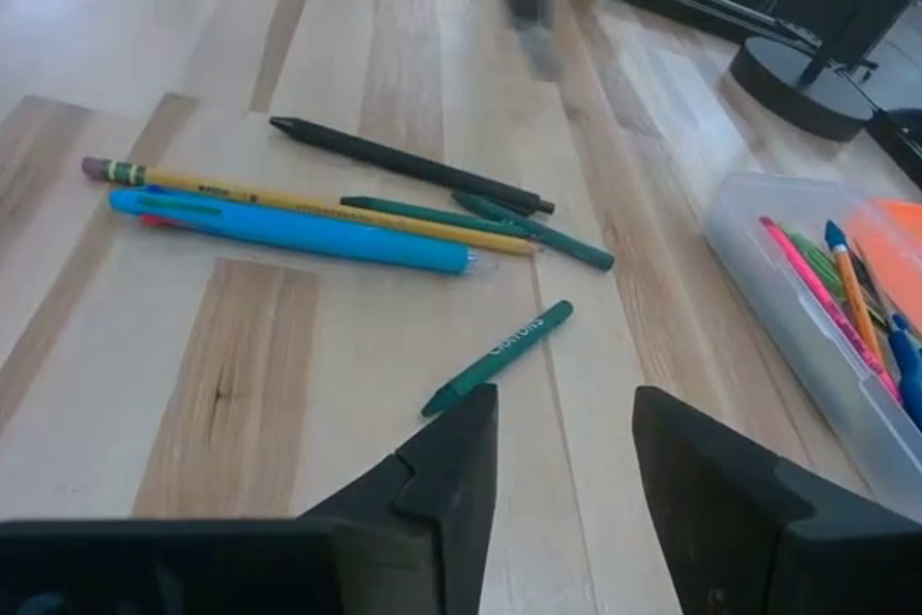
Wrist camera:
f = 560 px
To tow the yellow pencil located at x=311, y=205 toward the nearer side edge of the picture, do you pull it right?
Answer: No
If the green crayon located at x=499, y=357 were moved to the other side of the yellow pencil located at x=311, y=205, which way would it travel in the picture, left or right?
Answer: Left
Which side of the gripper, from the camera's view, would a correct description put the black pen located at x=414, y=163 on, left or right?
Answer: Left
